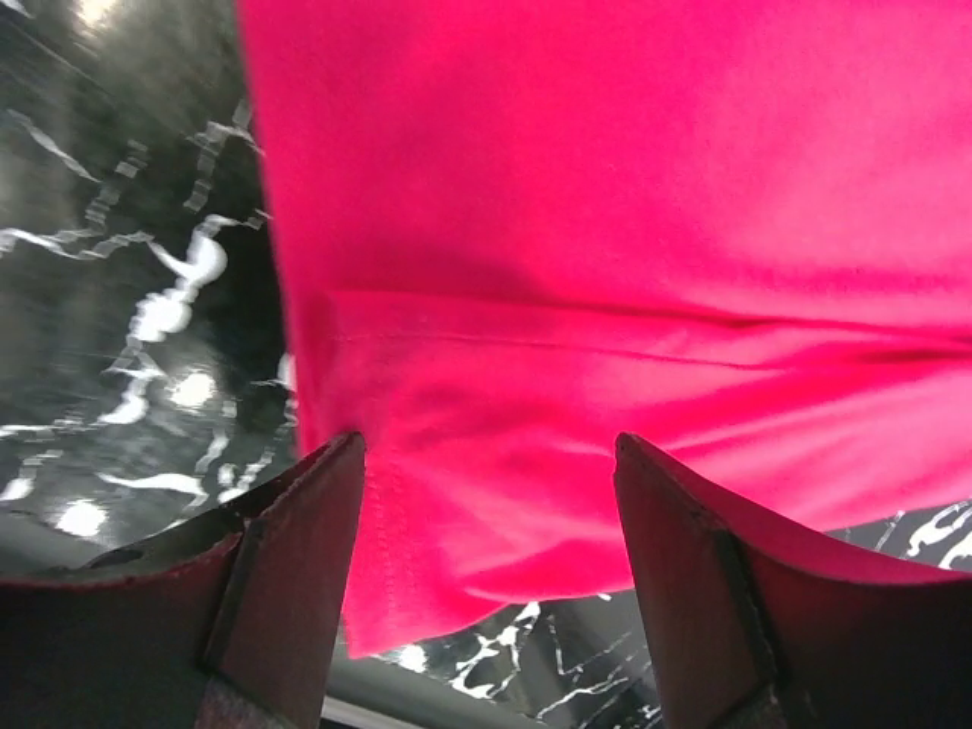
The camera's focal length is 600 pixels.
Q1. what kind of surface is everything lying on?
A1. It's a shiny black surface with white marble-like veins.

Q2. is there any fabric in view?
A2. Yes, a bright pinkish-red piece of fabric fills much of the view.

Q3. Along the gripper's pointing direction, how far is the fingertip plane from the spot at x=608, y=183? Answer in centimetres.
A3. 5.0 centimetres

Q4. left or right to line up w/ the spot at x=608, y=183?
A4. Right

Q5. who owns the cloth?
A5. Can't tell from the photo.

